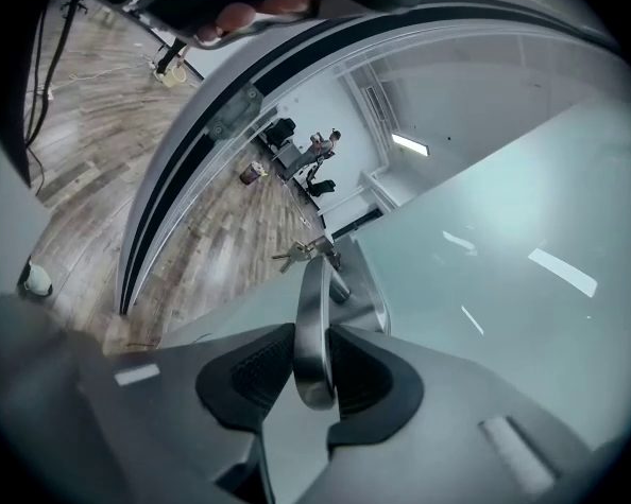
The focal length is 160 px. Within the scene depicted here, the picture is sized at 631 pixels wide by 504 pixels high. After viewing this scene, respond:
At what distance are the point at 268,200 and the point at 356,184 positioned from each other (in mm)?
3087

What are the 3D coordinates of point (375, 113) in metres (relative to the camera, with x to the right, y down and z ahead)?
(1.366, -3.181, 2.828)

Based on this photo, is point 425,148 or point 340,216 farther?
point 340,216

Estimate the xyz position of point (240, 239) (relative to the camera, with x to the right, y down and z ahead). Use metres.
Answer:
(-0.711, -0.120, 1.435)

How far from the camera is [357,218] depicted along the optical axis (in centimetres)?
424.7

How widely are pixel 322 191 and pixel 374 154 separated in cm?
177.5

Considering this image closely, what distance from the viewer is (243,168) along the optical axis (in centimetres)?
206.6

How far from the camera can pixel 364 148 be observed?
3.65 metres

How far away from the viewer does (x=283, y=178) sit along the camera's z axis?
133.34 inches

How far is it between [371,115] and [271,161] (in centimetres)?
255.8

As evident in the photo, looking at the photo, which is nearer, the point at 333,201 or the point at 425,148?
the point at 425,148

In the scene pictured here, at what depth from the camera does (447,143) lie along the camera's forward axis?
196.0 cm

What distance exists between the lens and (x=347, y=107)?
2.89 m

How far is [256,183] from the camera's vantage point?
224.0 cm

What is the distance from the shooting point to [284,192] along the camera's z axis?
3067mm

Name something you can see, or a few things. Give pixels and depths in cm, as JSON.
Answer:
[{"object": "desk", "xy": [288, 157], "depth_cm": 359.5}]

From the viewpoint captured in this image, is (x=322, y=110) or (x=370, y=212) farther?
(x=370, y=212)

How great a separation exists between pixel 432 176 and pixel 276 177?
3.40m
